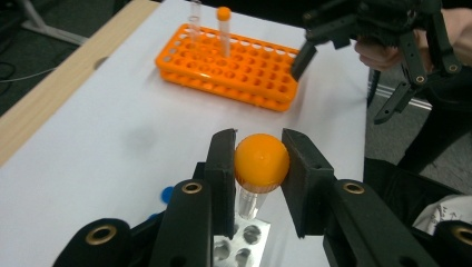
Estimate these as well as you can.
<question>Up or down: where is the orange rack at (x=248, y=77) in the image relative to the orange cap at (x=261, y=154)?</question>
<answer>up</answer>
<question>i need to know: does the orange rack at (x=248, y=77) go farther from the camera or closer to the camera when it's moved to the orange cap at (x=261, y=154)?</question>
<answer>closer</answer>
